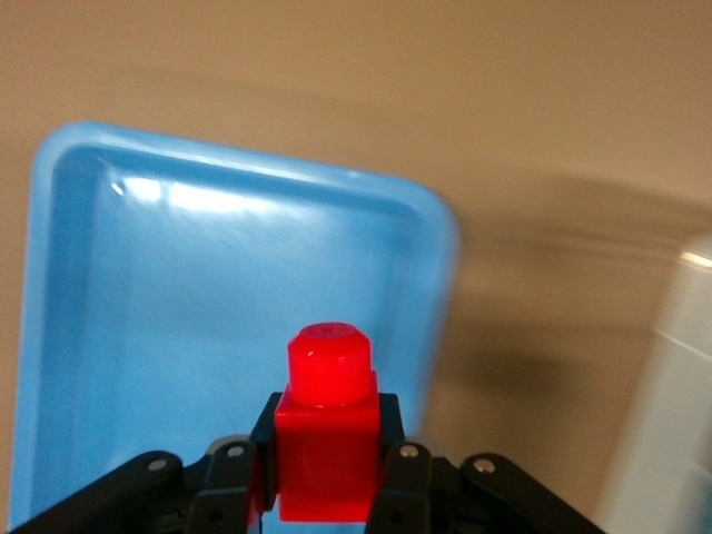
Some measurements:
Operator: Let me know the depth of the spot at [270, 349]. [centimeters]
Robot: 31 cm
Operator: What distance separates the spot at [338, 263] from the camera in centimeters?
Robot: 29 cm
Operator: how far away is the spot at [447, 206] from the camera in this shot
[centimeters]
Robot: 29 cm
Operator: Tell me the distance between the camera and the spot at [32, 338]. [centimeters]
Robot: 29 cm
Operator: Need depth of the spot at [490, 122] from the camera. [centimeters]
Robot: 28 cm
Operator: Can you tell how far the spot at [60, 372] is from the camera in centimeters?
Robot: 30 cm
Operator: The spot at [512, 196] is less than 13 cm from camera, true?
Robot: no
